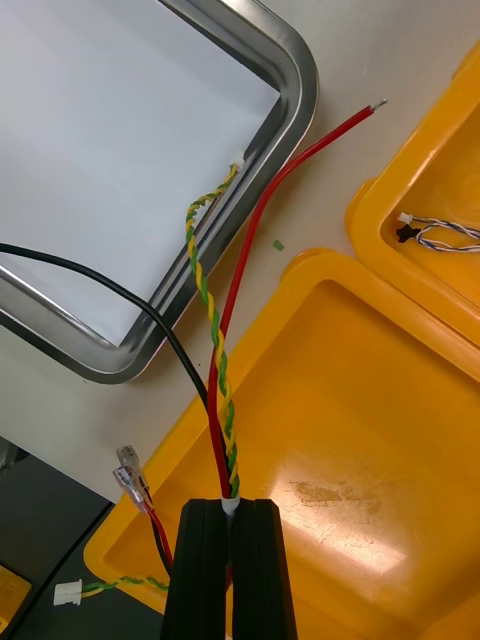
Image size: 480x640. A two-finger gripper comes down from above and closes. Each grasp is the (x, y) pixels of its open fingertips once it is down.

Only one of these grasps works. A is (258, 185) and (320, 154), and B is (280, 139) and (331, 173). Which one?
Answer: B

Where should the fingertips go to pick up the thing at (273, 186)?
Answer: [[281, 143], [313, 181]]

